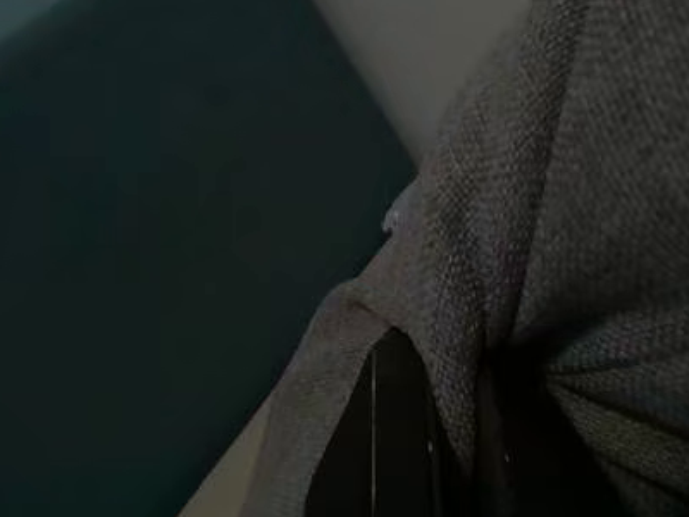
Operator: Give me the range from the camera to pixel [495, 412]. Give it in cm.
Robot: Estimated at 7.9 cm.
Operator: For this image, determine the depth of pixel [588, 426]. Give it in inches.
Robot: Close to 3.4 in.
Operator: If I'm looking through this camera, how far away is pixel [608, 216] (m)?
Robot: Around 0.073 m.
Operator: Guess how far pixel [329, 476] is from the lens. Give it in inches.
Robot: I'd say 3.1 in.
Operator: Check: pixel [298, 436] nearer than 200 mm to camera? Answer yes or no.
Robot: Yes.
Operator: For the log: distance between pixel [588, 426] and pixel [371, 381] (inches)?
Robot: It's about 1.1 in.
